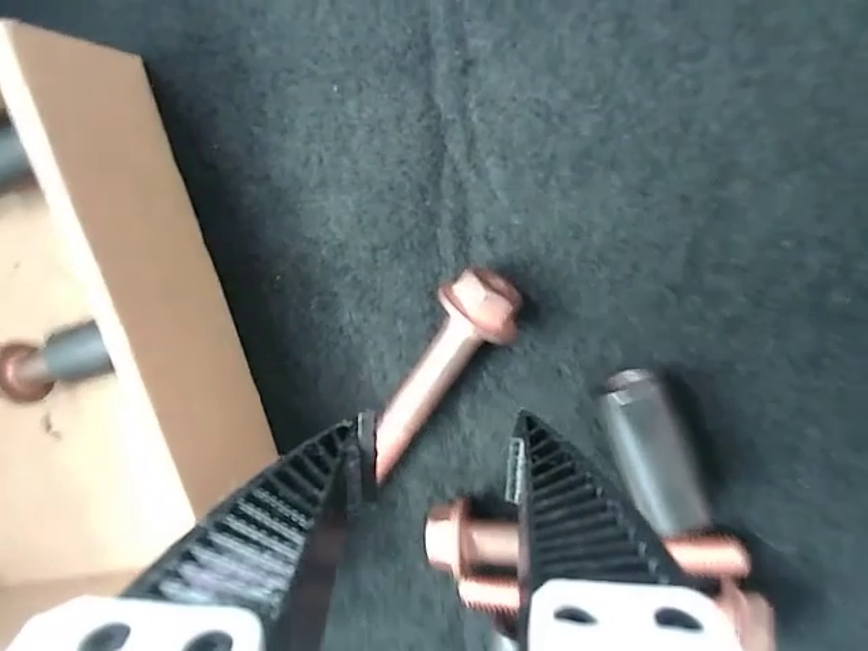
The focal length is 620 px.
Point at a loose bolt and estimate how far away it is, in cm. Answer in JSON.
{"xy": [455, 356], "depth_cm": 15.0}
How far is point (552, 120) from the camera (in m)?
0.14
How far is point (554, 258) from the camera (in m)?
0.15
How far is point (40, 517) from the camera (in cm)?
22.3
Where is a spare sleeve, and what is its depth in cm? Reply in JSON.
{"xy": [648, 441], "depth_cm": 14.0}
